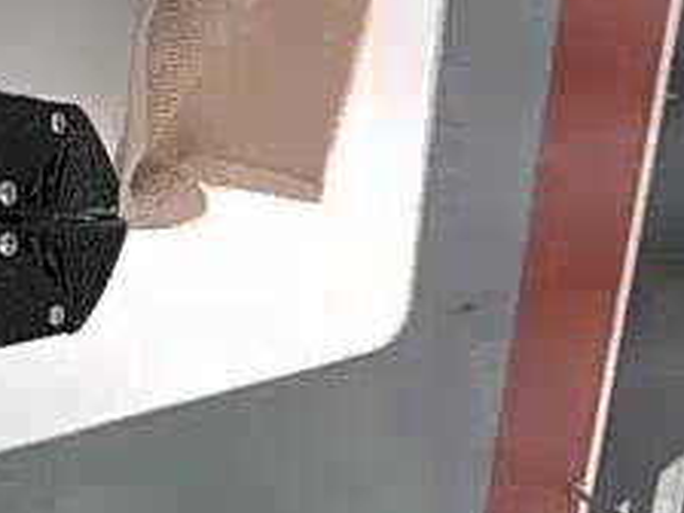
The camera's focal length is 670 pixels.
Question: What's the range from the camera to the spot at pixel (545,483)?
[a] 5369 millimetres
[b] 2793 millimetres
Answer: [b] 2793 millimetres

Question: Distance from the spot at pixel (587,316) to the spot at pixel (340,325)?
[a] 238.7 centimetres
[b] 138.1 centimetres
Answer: [a] 238.7 centimetres

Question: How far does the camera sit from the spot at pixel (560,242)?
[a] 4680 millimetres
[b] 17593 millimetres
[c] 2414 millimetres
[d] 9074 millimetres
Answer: [c] 2414 millimetres

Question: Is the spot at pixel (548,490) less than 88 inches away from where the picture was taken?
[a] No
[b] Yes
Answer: [a] No

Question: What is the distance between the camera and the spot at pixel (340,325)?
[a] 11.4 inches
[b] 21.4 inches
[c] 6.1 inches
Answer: [b] 21.4 inches

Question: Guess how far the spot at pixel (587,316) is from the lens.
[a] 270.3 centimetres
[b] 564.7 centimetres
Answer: [a] 270.3 centimetres

